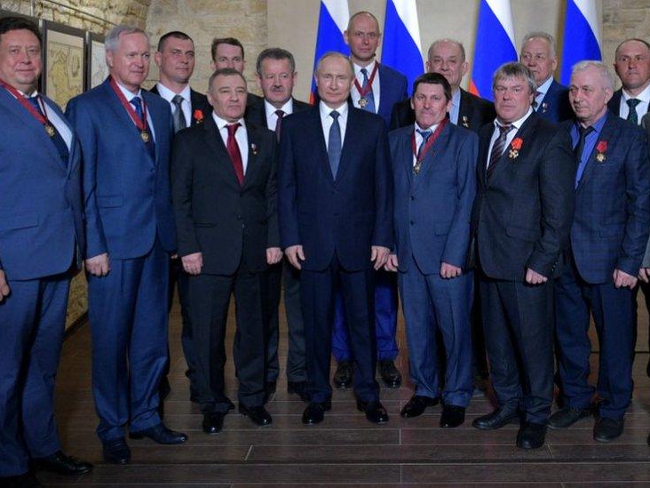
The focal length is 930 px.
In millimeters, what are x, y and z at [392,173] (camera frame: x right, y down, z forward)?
(293, -306, 4055)

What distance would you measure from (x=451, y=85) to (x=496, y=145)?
84cm

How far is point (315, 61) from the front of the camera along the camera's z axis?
591 cm

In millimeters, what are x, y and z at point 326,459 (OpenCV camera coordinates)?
(6, 854, 3703)

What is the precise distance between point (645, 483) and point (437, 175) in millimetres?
1474

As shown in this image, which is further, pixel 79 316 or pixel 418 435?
pixel 79 316

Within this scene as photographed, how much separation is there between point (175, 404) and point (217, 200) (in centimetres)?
113

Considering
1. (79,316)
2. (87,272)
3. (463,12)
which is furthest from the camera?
(463,12)

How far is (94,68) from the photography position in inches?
245

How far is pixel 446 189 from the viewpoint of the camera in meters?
3.95

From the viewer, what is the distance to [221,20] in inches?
323

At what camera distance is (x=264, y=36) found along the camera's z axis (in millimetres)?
8224

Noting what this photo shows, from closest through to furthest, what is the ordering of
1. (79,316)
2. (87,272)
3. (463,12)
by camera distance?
1. (87,272)
2. (79,316)
3. (463,12)

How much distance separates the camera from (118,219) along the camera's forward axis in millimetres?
3621

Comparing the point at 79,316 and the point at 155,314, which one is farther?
the point at 79,316

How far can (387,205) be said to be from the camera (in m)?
4.00

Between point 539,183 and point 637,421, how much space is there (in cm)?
120

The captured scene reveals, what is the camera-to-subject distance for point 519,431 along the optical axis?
3861 millimetres

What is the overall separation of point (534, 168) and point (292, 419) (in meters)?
1.55

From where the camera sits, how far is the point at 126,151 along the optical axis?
3.64 meters

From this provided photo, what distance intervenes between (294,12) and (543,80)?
377 centimetres

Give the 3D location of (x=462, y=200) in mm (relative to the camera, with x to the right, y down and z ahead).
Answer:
(581, -184, 3927)

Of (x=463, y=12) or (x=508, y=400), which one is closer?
(x=508, y=400)
